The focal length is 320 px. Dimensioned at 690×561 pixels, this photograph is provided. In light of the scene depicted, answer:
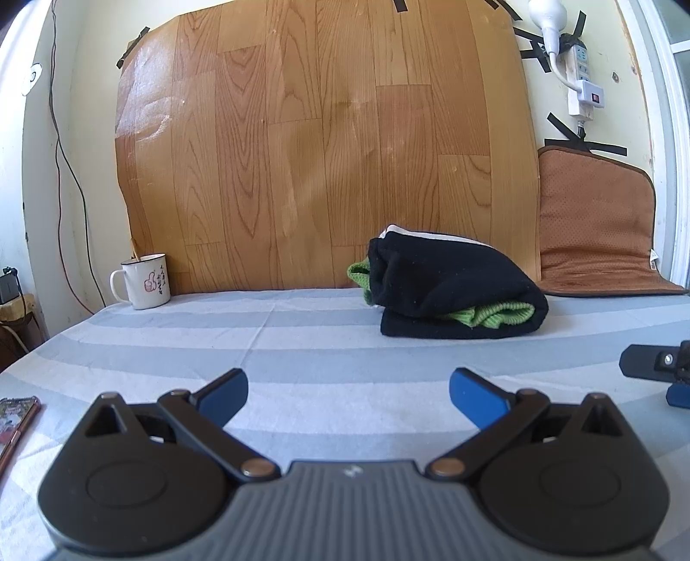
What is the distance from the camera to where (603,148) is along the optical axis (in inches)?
17.71

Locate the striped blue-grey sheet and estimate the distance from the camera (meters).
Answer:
(302, 345), 0.327 meters

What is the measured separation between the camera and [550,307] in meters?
0.366

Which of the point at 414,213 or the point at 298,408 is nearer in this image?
the point at 298,408

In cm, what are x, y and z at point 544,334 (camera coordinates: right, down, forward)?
(20.6, 4.3, 30.1)

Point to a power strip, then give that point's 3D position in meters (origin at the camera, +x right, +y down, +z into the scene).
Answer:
(582, 74), at (0.425, -0.405, 0.371)

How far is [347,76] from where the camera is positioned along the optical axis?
0.436 m

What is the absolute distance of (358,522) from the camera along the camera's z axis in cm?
4.4

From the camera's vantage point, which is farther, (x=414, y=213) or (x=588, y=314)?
(x=414, y=213)

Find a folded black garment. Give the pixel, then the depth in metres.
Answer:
(449, 289), 0.307 metres

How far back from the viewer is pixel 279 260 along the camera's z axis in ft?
1.754

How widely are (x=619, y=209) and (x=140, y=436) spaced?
746 mm

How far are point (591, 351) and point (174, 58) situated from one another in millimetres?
751

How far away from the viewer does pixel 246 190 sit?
19.47 inches

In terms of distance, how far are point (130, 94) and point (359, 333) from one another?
60.8 cm

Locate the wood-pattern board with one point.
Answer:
(328, 143)

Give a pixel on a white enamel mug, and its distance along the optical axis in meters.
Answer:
(145,281), 0.467 meters

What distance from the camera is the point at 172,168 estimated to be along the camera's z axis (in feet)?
1.558

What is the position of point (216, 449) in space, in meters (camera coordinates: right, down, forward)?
(-0.032, 0.036, 0.064)

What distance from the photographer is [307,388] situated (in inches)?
9.96

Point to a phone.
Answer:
[15, 425]

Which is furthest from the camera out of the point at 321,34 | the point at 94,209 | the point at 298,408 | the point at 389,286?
the point at 94,209

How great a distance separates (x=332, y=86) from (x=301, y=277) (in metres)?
0.326
